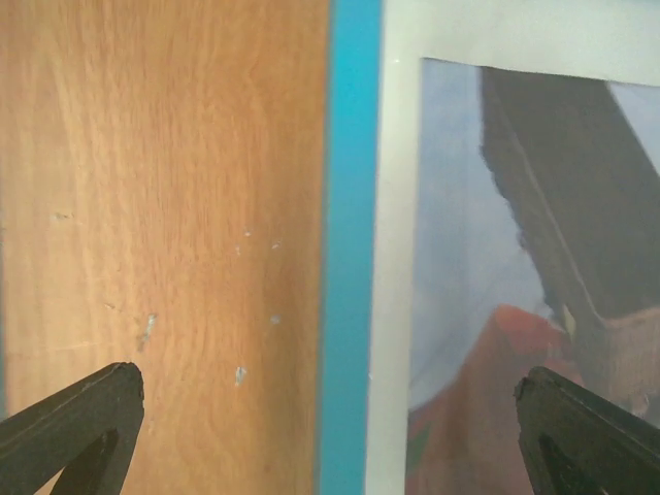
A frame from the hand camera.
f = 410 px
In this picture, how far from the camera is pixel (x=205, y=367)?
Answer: 17.8 cm
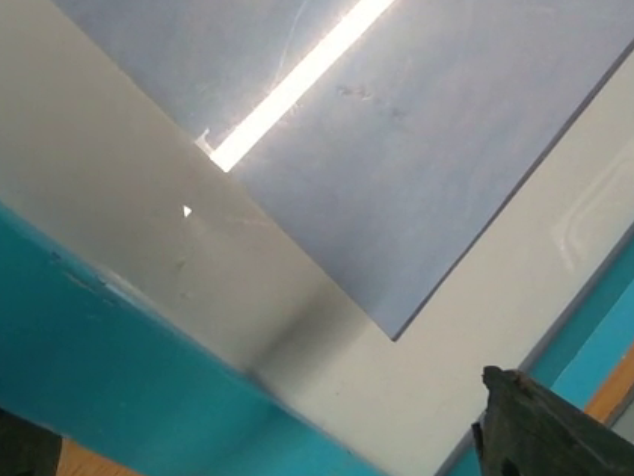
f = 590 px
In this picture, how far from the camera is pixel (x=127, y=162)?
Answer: 8.9 cm
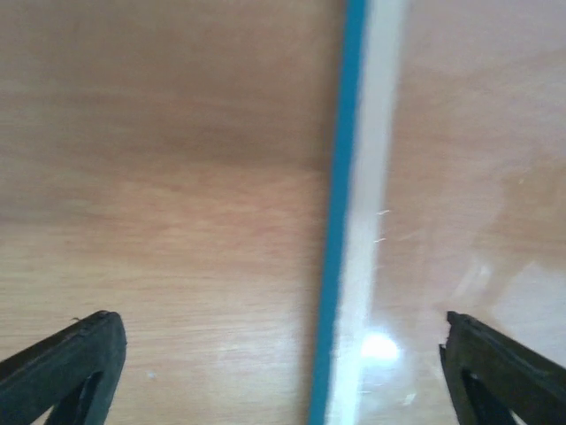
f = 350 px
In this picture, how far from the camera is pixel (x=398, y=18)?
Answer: 13.1 cm
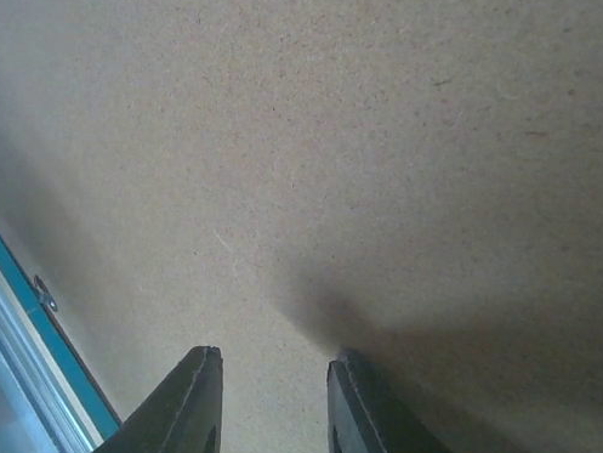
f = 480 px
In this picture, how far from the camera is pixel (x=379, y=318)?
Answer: 9.7 cm
